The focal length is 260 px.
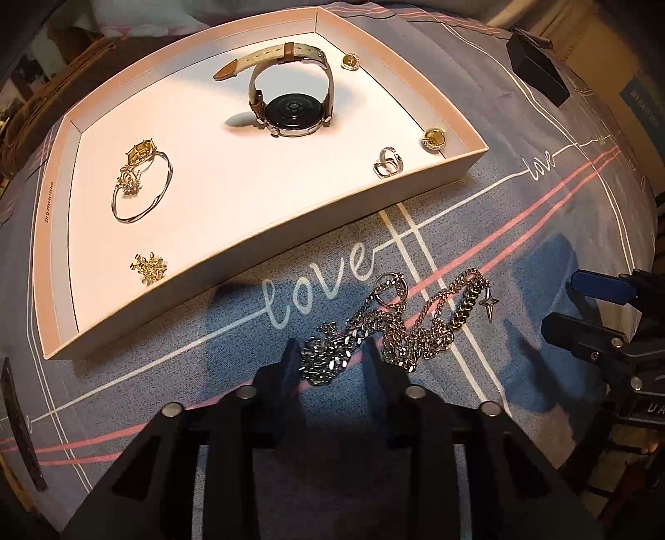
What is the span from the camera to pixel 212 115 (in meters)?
0.142

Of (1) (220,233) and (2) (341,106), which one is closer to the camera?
(1) (220,233)

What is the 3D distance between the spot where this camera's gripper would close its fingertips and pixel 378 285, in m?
0.040

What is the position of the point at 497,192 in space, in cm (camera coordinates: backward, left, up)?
(-15.3, -12.3, 6.5)

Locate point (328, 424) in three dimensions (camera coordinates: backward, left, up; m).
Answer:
(-0.111, 0.002, -0.071)

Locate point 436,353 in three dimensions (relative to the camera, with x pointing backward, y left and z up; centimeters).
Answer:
(-12.7, -5.7, -4.0)

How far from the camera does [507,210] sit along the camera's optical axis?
15.1 cm

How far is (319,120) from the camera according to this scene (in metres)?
0.140

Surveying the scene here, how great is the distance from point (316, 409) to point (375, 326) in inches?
2.02

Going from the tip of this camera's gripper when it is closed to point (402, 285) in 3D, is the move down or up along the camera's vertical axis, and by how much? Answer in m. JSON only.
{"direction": "up", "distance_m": 0.032}

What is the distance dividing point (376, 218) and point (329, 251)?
3.5 centimetres

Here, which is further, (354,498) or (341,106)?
(341,106)

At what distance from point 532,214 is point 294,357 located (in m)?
0.203

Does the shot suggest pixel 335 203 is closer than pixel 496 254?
Yes

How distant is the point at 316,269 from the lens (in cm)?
12.9

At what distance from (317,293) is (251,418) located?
0.070 m

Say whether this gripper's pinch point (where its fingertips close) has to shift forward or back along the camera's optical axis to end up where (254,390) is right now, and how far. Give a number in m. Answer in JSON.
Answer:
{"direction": "back", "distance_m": 0.052}

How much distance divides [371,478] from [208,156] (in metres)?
0.211

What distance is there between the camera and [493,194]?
15.2 cm

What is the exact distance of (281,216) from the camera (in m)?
0.131

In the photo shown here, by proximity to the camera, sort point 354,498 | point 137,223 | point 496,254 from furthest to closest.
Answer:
point 496,254 > point 137,223 > point 354,498

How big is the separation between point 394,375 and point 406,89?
0.634 ft

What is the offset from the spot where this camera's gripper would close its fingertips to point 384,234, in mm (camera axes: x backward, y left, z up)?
(-10, -30, 61)

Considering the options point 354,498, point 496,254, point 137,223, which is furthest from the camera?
point 496,254

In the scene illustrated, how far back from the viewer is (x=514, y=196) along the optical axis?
0.155m

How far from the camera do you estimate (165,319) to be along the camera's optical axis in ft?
0.372

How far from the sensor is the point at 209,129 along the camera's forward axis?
13.9cm
